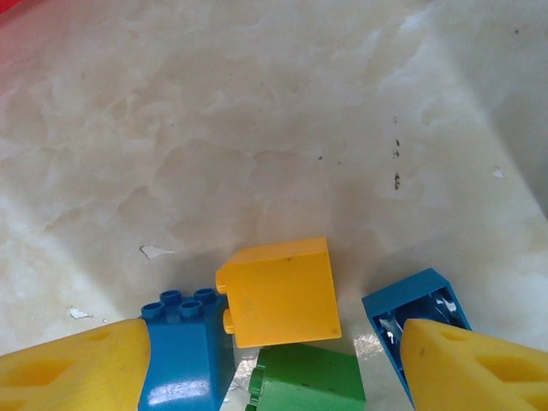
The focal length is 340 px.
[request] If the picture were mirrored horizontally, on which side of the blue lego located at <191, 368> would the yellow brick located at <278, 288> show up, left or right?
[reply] Left
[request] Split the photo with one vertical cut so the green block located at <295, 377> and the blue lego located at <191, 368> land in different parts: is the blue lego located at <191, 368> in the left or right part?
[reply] Left
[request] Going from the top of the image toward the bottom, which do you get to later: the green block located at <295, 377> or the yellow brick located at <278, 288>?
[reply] The green block
